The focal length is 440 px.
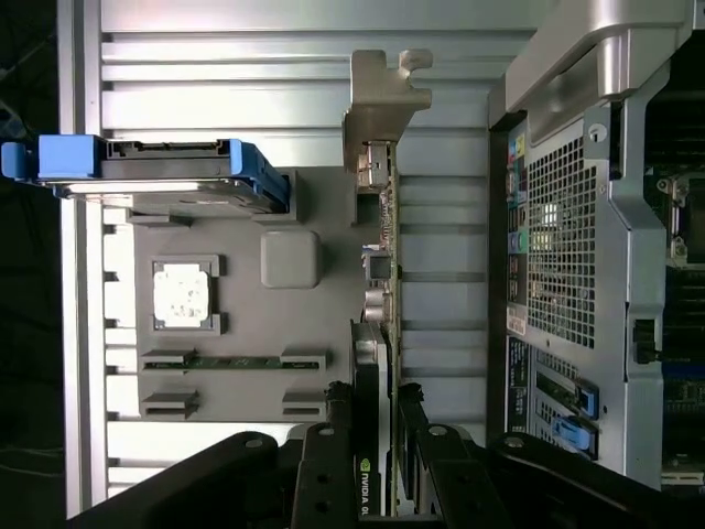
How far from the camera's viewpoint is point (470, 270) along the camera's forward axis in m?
0.360

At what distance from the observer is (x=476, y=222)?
1.176ft

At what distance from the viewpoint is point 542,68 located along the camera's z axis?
0.242 meters

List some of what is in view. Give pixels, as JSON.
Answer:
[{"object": "silvery bracket", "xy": [386, 100]}]

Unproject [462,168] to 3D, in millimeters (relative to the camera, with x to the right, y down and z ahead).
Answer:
(91, -84, 357)

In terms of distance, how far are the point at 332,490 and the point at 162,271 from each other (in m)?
0.304

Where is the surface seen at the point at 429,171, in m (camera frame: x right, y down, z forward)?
(0.064, -0.081, 0.358)

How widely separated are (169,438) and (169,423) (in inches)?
0.49

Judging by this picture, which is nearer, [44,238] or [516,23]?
[516,23]

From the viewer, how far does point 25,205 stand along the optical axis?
1.222m

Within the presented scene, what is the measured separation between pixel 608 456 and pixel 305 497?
18.5 centimetres

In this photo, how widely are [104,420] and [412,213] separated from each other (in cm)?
31.7

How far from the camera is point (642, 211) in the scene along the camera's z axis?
19.6cm

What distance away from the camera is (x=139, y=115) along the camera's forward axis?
36.2cm

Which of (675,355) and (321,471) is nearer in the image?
(321,471)

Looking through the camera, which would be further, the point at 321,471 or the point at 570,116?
the point at 570,116

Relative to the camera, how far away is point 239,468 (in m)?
0.093

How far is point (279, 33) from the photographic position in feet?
1.168
